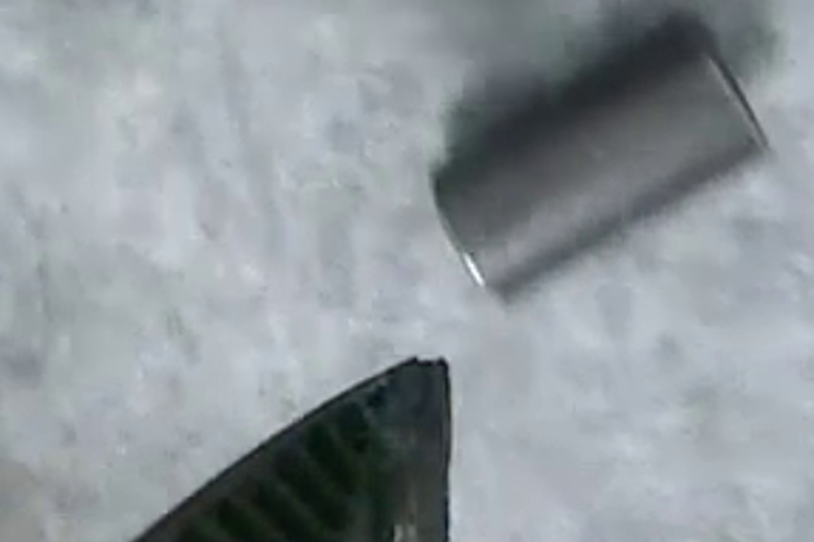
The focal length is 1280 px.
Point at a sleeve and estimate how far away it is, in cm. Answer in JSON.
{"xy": [594, 154], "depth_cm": 13.4}
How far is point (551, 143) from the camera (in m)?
0.135
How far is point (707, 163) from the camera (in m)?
0.135
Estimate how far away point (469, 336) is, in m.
0.165
